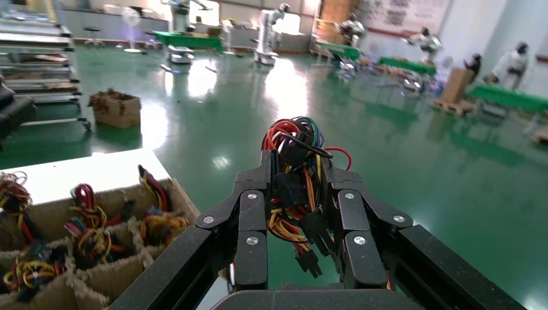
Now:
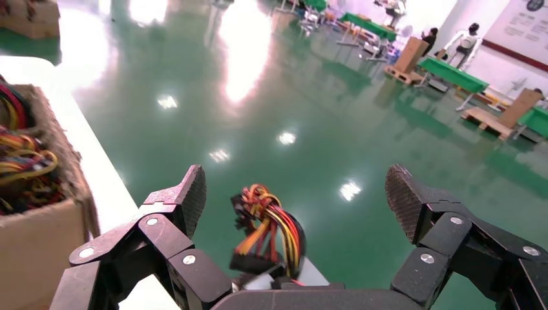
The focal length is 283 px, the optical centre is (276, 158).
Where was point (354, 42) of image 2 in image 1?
[394, 82]
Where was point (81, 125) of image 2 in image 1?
hidden
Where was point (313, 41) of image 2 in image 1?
[352, 87]
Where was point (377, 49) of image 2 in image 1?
[418, 85]
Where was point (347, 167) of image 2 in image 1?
[410, 206]
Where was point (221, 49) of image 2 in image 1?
[267, 110]
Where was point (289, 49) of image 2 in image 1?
[331, 99]
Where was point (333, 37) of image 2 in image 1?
[371, 80]
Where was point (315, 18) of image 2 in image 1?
[351, 67]
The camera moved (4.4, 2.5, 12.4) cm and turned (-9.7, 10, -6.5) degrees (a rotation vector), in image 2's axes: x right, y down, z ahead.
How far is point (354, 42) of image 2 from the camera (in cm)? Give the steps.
In image 1: (394, 82)
Lens distortion: small
Corrected for the turn = (394, 82) rotated by (9.7, -10, 6.5) degrees = (355, 45)
Parallax in y = 45 - 42 = 3 px, too small to triangulate
Depth by eye: about 718.1 cm
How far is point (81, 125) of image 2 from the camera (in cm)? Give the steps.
In image 1: hidden, so can't triangulate
Depth by eye: about 74.3 cm
